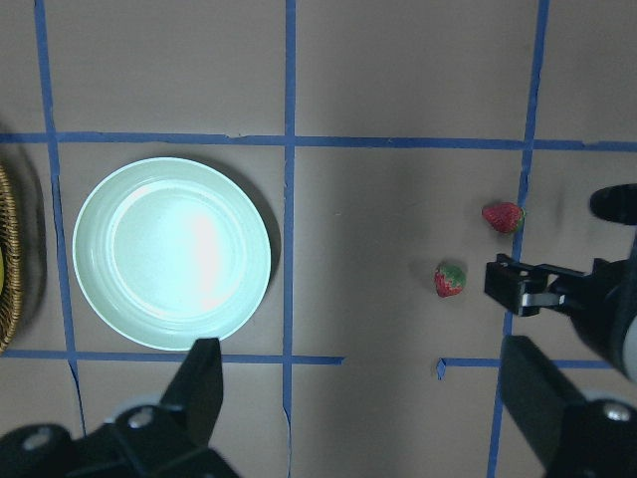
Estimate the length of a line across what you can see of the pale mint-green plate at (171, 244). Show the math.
Real size ≈ 19.7 cm
Edges: (79, 280), (263, 225)
Size in the image = √((263 − 79)² + (280 − 225)²) = 192 px
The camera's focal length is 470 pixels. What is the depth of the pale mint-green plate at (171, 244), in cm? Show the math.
Depth = focal length × real size ÷ size in the image = 470 × 19.7 ÷ 192 = 48.2 cm
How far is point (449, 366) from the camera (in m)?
0.52
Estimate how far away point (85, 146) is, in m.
0.47
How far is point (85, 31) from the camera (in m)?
0.44
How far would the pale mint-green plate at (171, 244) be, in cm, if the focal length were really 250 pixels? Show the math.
Depth = focal length × real size ÷ size in the image = 250 × 19.7 ÷ 192 = 25.7 cm
